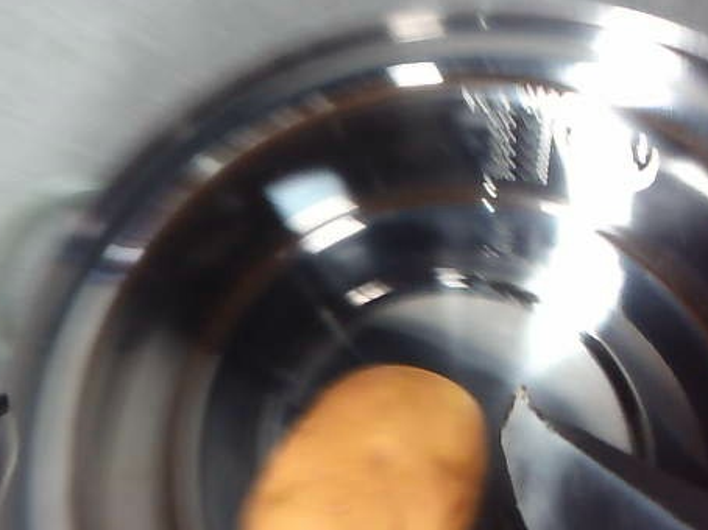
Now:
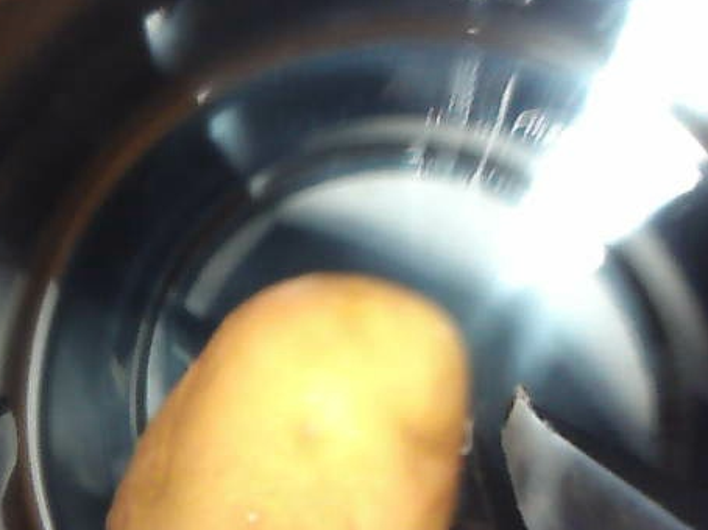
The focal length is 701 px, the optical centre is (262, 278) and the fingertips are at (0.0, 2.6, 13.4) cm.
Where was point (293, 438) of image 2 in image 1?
[366, 463]
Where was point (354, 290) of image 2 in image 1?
[411, 374]
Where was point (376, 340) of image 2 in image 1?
[422, 405]
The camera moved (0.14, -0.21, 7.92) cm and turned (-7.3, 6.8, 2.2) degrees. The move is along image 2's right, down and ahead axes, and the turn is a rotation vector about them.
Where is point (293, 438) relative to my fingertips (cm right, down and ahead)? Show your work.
In image 1: (366, 463)
Lens distortion: small
Without the rotation = (366, 463) rotated by (7.3, -6.8, -2.2) degrees = (286, 366)
Shift in y = 366 - 438 = -72 px
Pixels from centre = 366 - 278 = 88 px
Depth = (focal length * move down - pixels from centre * move ahead) / shift = (701 * (-0.21) - 88 * 7.92) / (-72) = (-147.21 - 696.96) / (-72) = -844.17 / (-72) = 11.7 cm
Right of the camera = (x - centre x) * depth / focal length = (293 - 262) * 11.7 / 701 = 0.5 cm
Down from the camera = (y - centre y) * depth / focal length = (438 - 278) * 11.7 / 701 = 2.7 cm
Offset = (right, down, depth) - fingertips = (0.5, 2.7, 11.7) - (0.0, 2.6, 13.4) = (0.5, 0.1, -1.7) cm
Would the fingertips close on that exact spot? yes
